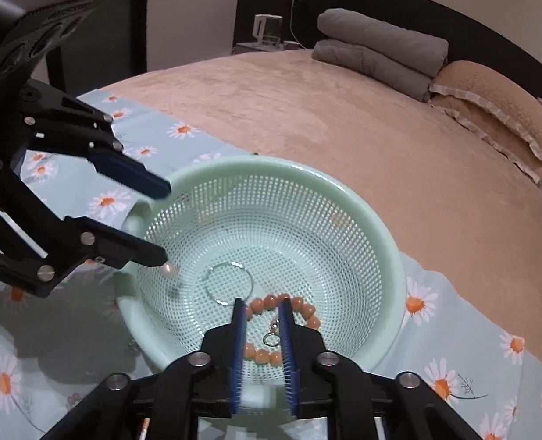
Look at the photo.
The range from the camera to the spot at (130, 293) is fourteen centimetres.
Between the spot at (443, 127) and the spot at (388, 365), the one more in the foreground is the spot at (388, 365).
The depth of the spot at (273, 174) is twenty-five centimetres.
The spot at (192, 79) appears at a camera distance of sixty-seven centimetres.
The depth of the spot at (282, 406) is eleven centimetres.
